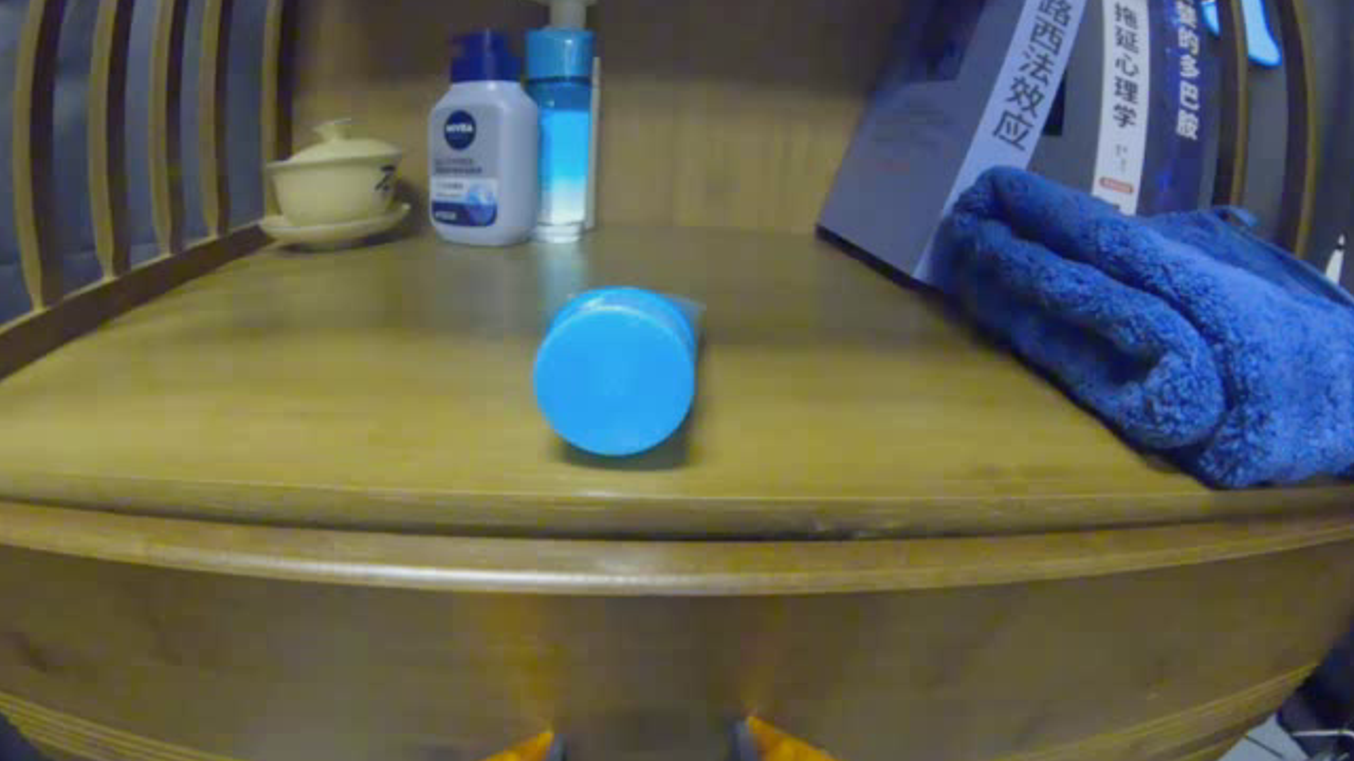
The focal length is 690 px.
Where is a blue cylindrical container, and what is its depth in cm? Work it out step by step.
Position in the image: (618, 366)
Opposite edges: (532, 374), (697, 374)
Size in the image = 697 − 532 = 165 px
Physical size ≈ 3.0 cm
Depth = focal length × physical size ÷ size in the image = 690 × 3.0 ÷ 165 = 12.5 cm
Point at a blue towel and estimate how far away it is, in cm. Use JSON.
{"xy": [1190, 320], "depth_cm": 13.4}
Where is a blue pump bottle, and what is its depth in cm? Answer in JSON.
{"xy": [561, 119], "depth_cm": 32.6}
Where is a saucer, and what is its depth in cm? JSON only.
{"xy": [335, 231], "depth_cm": 32.0}
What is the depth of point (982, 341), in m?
0.233
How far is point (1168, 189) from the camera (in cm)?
25.5
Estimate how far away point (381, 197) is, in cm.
33.4
